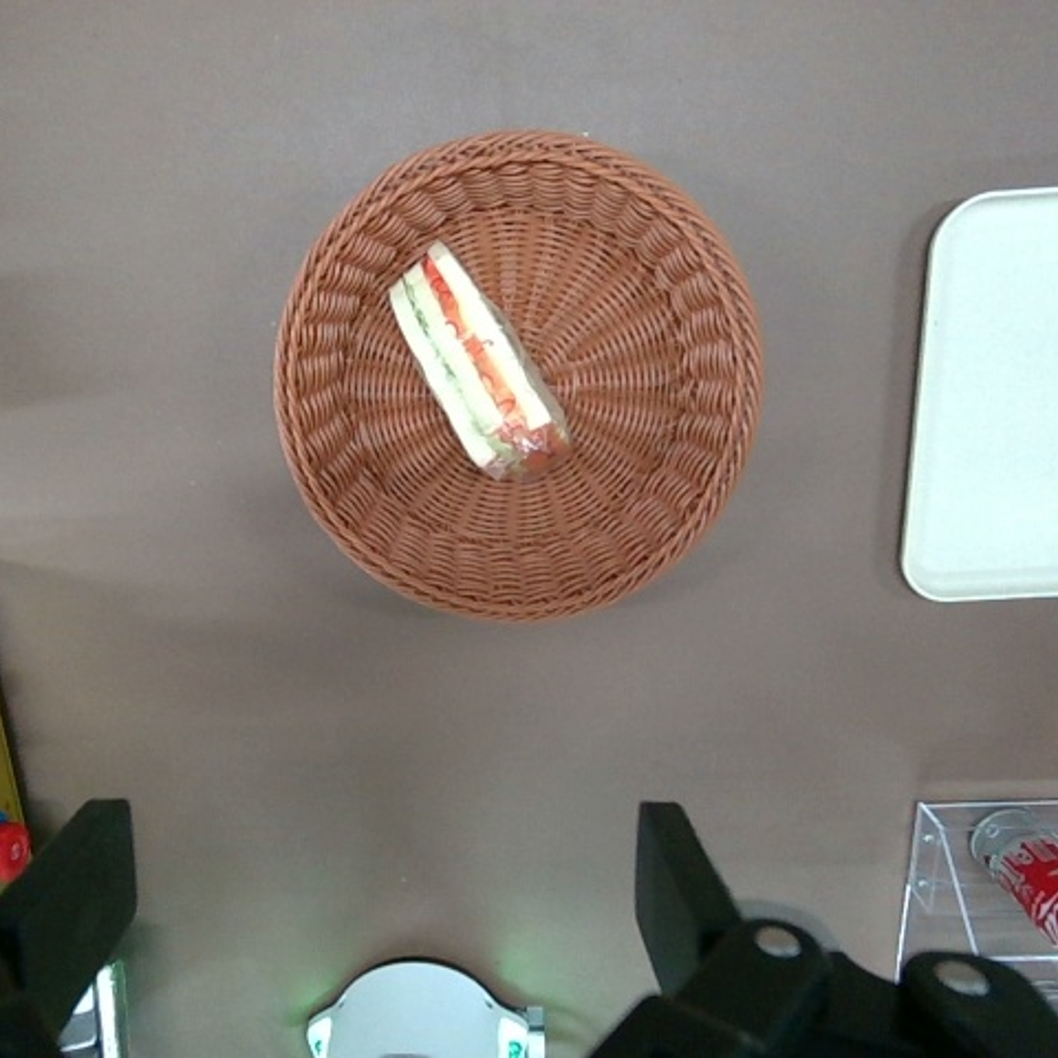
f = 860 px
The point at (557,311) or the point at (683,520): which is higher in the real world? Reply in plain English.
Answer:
It's the point at (683,520).
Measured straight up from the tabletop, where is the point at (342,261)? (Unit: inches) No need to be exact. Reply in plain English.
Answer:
It's 2 inches up.
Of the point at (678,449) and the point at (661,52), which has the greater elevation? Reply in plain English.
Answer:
It's the point at (678,449).
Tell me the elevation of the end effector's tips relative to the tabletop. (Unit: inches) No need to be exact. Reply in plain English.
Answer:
I'd estimate 17 inches.
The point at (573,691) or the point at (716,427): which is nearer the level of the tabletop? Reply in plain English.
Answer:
It's the point at (573,691).
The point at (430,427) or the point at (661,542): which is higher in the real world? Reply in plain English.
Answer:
It's the point at (661,542).
